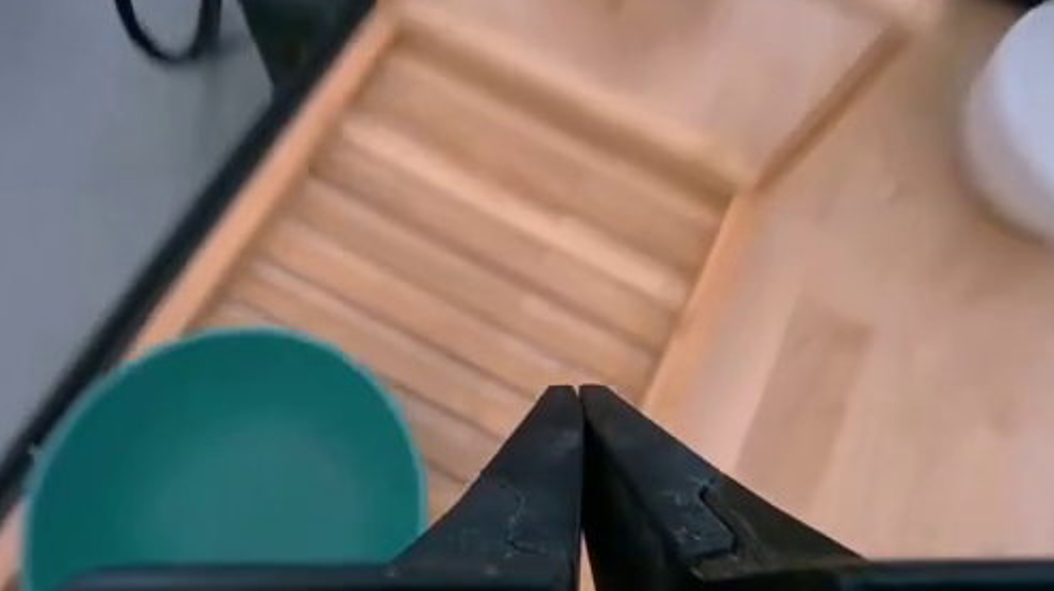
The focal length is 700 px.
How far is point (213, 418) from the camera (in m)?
0.317
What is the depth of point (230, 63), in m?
1.338
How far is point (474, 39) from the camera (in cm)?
40.2
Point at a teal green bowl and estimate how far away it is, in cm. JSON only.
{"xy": [230, 459], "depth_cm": 32.2}
